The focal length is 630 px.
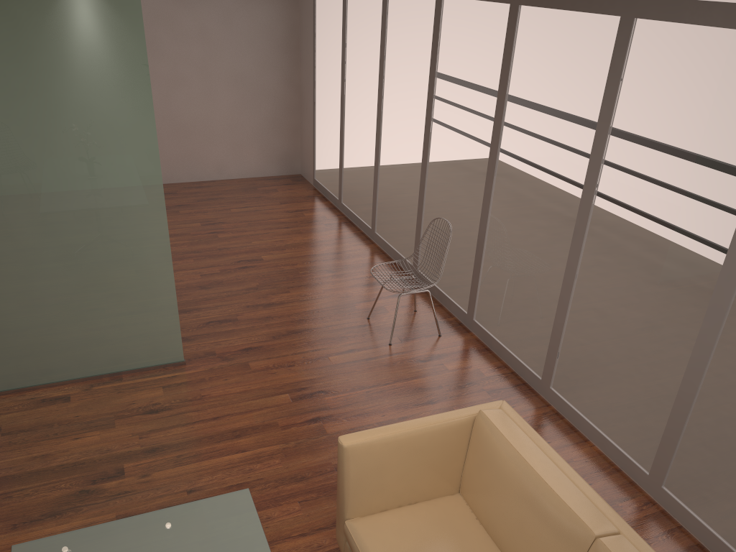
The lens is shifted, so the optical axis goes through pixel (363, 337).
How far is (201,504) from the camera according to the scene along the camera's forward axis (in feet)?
8.83

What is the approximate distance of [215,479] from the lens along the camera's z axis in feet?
11.9

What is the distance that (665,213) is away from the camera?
3.23m

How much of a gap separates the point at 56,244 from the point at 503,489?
3019 millimetres

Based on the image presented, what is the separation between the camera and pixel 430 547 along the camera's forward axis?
272 cm

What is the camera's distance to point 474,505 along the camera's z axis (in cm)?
291

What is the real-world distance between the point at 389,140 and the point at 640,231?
3.26 meters

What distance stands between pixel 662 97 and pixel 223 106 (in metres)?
6.24

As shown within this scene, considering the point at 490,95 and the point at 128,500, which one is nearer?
the point at 128,500

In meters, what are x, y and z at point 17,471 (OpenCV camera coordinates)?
(-1.97, 0.76, 3.61)

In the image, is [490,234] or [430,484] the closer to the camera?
[430,484]

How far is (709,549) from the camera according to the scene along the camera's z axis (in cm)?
331

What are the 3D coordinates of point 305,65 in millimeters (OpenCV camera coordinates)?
(-737, -3461, 8054)

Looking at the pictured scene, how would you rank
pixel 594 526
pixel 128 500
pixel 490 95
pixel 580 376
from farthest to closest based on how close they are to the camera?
pixel 490 95
pixel 580 376
pixel 128 500
pixel 594 526

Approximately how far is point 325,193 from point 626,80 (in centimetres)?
510

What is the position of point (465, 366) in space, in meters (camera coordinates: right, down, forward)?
(0.77, 0.22, 4.76)

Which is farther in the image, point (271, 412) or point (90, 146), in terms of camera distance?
point (271, 412)

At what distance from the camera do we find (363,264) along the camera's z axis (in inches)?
249

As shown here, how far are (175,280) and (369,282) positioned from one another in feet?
5.86

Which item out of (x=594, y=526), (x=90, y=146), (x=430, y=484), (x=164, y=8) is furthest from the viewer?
(x=164, y=8)

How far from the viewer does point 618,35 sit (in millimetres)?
3315

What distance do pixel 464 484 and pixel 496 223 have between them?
230cm

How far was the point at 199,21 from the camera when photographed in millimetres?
7575
